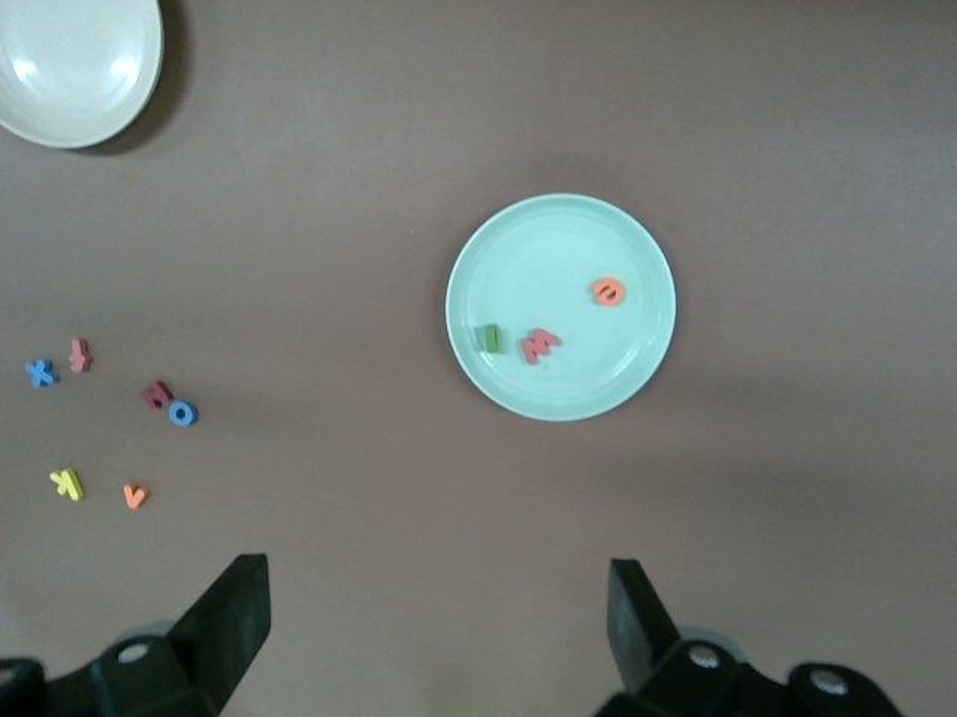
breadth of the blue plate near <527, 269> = 20 centimetres
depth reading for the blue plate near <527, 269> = 52 centimetres
